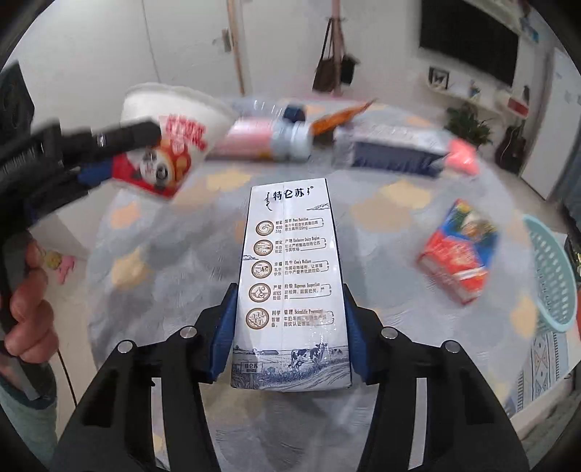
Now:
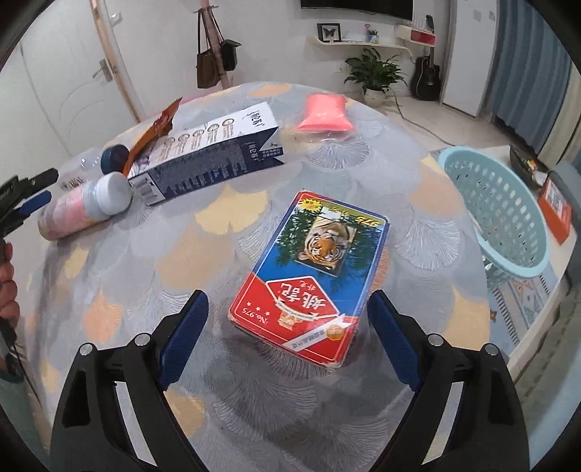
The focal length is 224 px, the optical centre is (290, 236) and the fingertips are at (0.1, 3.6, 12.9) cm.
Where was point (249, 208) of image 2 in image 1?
[420, 198]
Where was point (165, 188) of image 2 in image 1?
[357, 159]
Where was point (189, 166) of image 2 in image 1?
[384, 152]
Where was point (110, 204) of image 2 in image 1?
[304, 150]
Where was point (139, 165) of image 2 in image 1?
[342, 133]
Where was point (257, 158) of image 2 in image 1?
[425, 168]
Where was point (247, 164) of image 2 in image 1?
[416, 169]
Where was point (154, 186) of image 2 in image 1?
[350, 154]
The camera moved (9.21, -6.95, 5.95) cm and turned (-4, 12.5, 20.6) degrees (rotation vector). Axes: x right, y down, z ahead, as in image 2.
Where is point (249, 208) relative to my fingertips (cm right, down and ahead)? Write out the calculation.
Match in image 1: (420, 198)
Lens distortion: too large to triangulate
Depth by eye ≈ 15.6 cm
Right of the camera = (x - centre x) · depth / focal length = (249 - 290) · 15.6 / 224 = -2.9 cm
Down from the camera = (y - centre y) · depth / focal length = (208 - 236) · 15.6 / 224 = -1.9 cm
Offset = (right, down, depth) - fingertips = (-2.9, -1.9, 15.6) - (0.1, 3.6, 12.9) = (-3.0, -5.5, 2.7) cm
Between the fingers? no
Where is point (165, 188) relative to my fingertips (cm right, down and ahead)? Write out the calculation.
Match in image 1: (357, 159)
Lens distortion: too large to triangulate
Depth by eye ≈ 16.2 cm
Right of the camera ≈ -10.4 cm
Down from the camera ≈ -3.9 cm
Offset = (right, down, depth) - fingertips = (-10.4, -3.9, 16.2) - (0.1, 3.6, 12.9) = (-10.5, -7.5, 3.3) cm
Between the fingers? no
